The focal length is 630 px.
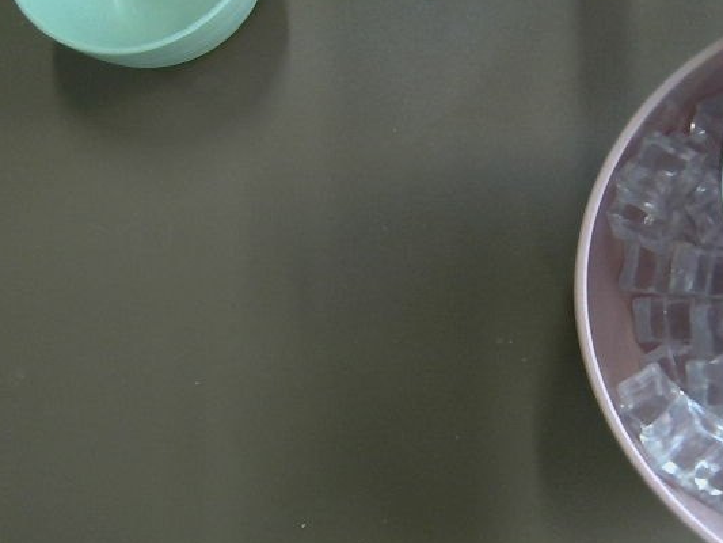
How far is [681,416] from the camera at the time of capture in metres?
0.229

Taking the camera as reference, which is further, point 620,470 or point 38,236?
point 38,236

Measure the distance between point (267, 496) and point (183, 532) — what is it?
0.157ft

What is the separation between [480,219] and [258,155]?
12.1 cm

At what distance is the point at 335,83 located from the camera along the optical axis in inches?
13.07

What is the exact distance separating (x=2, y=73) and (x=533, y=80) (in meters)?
0.296

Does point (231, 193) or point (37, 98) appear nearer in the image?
point (231, 193)

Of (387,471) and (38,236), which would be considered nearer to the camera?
(387,471)

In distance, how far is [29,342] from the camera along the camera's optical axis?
0.339 metres

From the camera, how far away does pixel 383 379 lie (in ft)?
1.017

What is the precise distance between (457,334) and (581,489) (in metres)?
0.091

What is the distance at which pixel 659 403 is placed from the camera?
0.236 metres

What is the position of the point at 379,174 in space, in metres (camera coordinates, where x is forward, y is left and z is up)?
(0.323, -0.009, 0.050)

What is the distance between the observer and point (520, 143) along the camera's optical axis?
314 millimetres

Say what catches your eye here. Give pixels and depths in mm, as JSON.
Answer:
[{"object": "pink ice bowl", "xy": [684, 303], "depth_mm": 262}]

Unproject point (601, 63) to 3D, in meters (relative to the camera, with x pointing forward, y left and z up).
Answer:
(0.313, -0.119, 0.103)

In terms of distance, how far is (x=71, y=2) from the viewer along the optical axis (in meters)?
0.327

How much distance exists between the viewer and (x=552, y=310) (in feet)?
0.990
